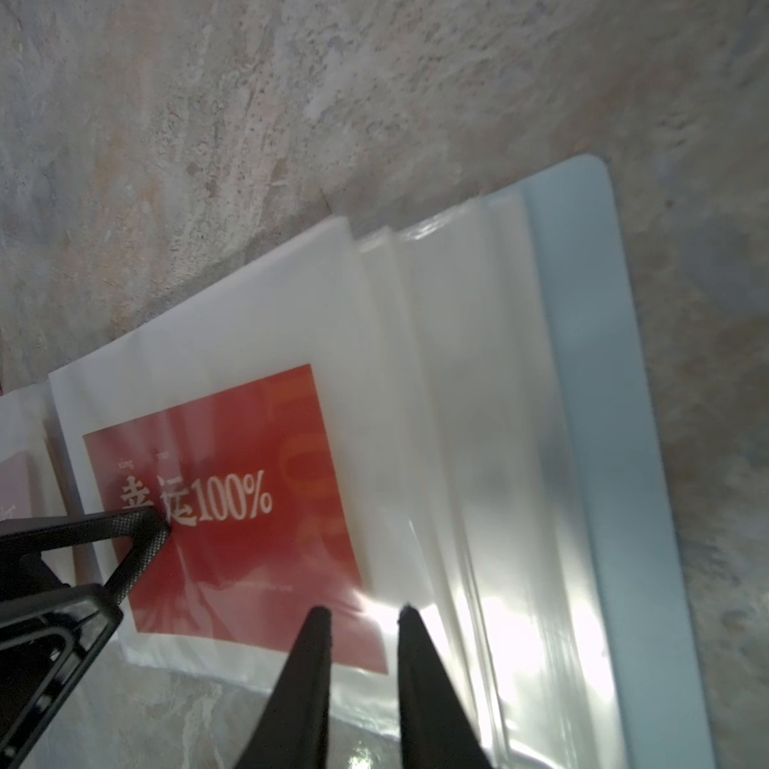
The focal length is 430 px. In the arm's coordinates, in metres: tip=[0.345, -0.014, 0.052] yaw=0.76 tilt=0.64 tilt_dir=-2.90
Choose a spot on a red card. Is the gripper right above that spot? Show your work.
Red card: pixel (225, 460)
Where the gripper would land: (447, 547)
Gap right in the image ≈ -0.089 m
Gap up in the image ≈ 0.011 m
Image right, in the arm's axes = (cos(yaw), sin(yaw)) = (cos(0.76), sin(0.76)) = (0.725, 0.689)
Image up, in the arm's axes = (-sin(yaw), cos(yaw)) = (-0.689, 0.725)
Move = gap right × image right + gap up × image up = -0.089 × (0.725, 0.689) + 0.011 × (-0.689, 0.725) = (-0.072, -0.053) m
Target = tip + move = (0.345, -0.014) + (-0.072, -0.053) = (0.273, -0.067) m
Distance to move = √((-0.072)² + (-0.053)²) = 0.089 m
Lined up (within 0.02 m)? 0.089 ≥ 0.02, so no
